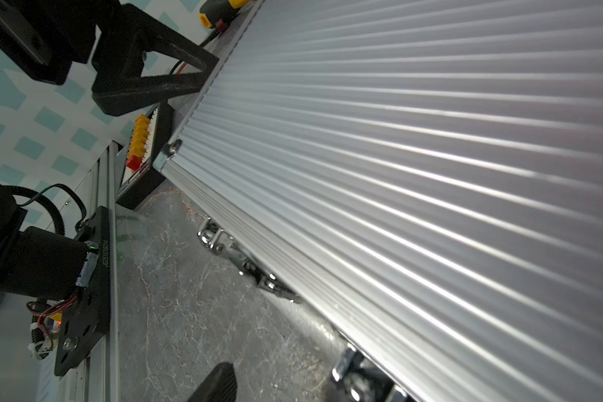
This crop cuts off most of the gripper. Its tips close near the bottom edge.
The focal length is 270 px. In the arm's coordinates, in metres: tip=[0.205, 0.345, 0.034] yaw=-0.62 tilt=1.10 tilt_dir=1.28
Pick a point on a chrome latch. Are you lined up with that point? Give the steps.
Chrome latch: pixel (368, 393)
Going straight down, the gripper lands at: (341, 386)
Gap right in the image: about 0.012 m
Gap up in the image: about -0.003 m
Image right, in the arm's axes = (cos(yaw), sin(yaw)) = (cos(-0.62), sin(-0.62)) = (0.814, -0.581)
Image up, in the arm's axes = (-sin(yaw), cos(yaw)) = (0.581, 0.814)
Move = gap right * image right + gap up * image up = 0.012 * (0.814, -0.581) + (-0.003) * (0.581, 0.814) = (0.008, -0.009) m
Target = tip + move = (0.205, 0.345) + (0.008, -0.009) = (0.213, 0.336) m
Length of the move = sqrt(0.008^2 + (-0.009)^2) = 0.012 m
Lined up (within 0.02 m)? 0.012 < 0.02, so yes
